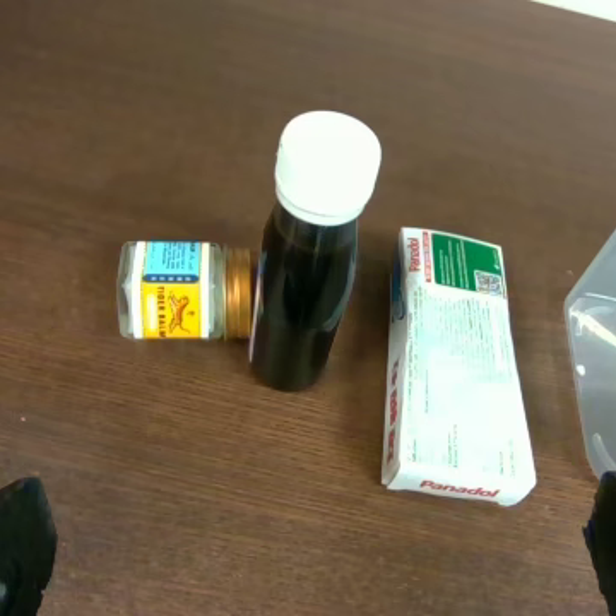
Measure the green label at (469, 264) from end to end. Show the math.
Actual size: about 3.4 cm
Endpoints: (433, 258), (502, 270)
Size in pixels = sqrt((502 - 433)^2 + (270 - 258)^2) = 70 px
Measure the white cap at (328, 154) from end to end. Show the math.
Actual size: about 3.5 cm
Endpoints: (312, 223), (339, 113)
Size in pixels = sqrt((339 - 312)^2 + (223 - 113)^2) = 113 px
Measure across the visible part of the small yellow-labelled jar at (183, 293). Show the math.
Actual size: about 3.8 cm
Endpoints: (183, 242), (183, 337)
Size in pixels = 337 - 242 = 95 px
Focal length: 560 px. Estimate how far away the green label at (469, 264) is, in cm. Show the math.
Depth = focal length * actual size / size in pixels = 560 * 3.4 / 70 = 27.2 cm
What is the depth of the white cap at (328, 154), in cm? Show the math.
Depth = focal length * actual size / size in pixels = 560 * 3.5 / 113 = 17.3 cm
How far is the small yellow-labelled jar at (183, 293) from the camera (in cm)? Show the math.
Depth = focal length * actual size / size in pixels = 560 * 3.8 / 95 = 22.4 cm
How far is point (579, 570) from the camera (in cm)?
21.1
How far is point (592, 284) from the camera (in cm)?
27.0
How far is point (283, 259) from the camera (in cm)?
18.1
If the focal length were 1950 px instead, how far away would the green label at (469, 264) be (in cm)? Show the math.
Depth = focal length * actual size / size in pixels = 1950 * 3.4 / 70 = 94.7 cm
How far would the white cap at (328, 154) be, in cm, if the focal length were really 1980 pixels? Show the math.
Depth = focal length * actual size / size in pixels = 1980 * 3.5 / 113 = 61.3 cm
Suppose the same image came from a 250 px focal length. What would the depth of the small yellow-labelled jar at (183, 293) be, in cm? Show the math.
Depth = focal length * actual size / size in pixels = 250 * 3.8 / 95 = 10.0 cm
